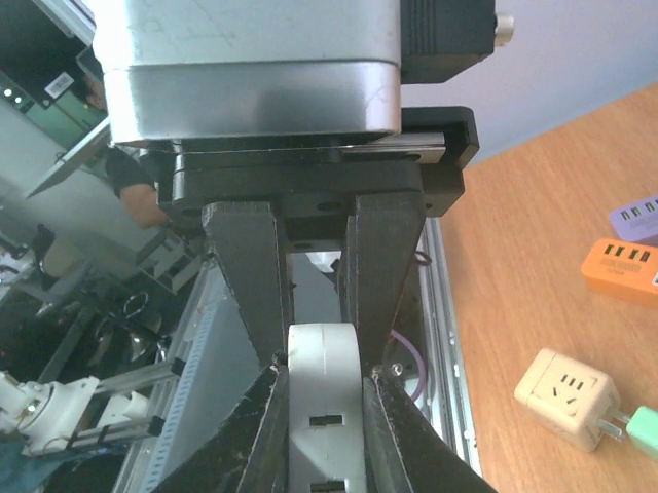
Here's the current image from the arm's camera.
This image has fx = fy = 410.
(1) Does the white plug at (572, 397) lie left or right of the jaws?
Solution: That's right.
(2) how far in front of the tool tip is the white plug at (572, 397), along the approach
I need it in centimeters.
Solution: 16.8 centimeters or so.
